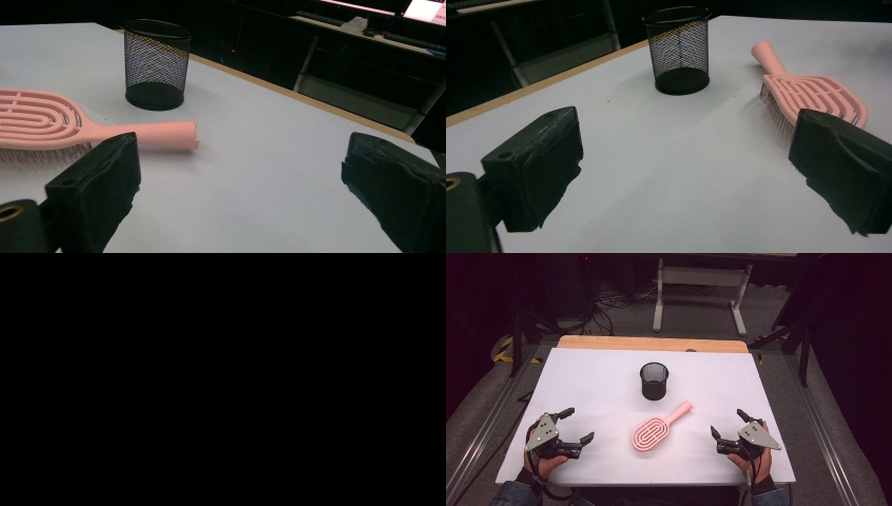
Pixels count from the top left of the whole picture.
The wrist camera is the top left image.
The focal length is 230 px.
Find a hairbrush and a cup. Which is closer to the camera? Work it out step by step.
Hairbrush: at (79, 124), depth ~ 21.2 cm
Cup: at (156, 63), depth ~ 27.4 cm
Depths: 21.2 < 27.4
Closer to the camera: hairbrush
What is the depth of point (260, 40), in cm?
175.5
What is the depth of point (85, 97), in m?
0.30
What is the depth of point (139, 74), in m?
0.28
